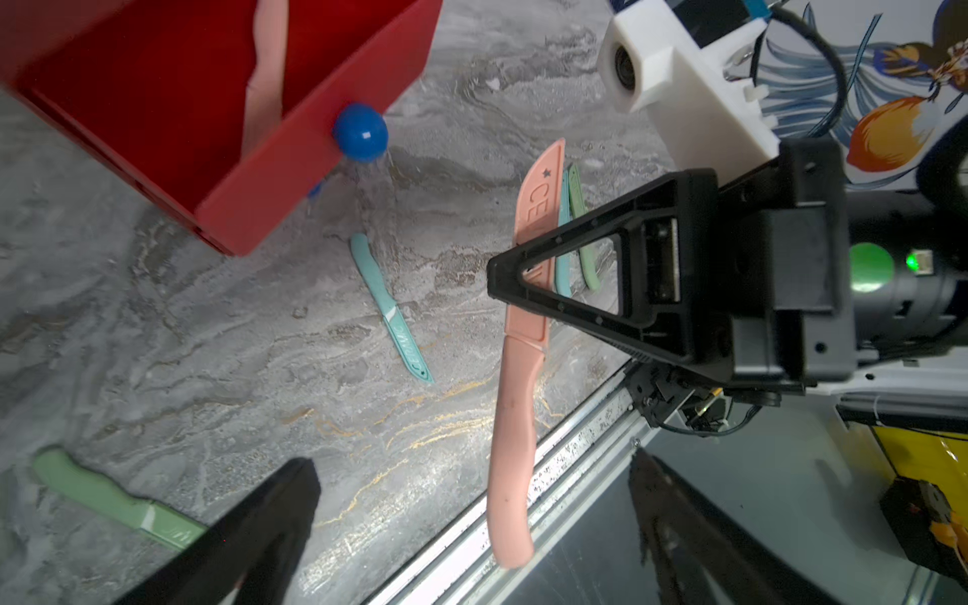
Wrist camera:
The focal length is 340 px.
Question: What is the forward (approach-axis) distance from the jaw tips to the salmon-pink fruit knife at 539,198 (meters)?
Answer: Roughly 0.108 m.

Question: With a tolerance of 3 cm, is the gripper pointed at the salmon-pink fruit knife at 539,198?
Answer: Nope.

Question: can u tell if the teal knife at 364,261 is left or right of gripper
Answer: Left.

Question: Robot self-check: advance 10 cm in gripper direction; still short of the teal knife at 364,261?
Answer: Yep.

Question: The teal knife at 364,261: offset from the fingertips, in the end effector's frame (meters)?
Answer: Left by 0.120 m, down by 0.053 m and forward by 0.272 m.

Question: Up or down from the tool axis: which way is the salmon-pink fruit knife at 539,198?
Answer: Up.

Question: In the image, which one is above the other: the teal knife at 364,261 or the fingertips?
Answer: The teal knife at 364,261.

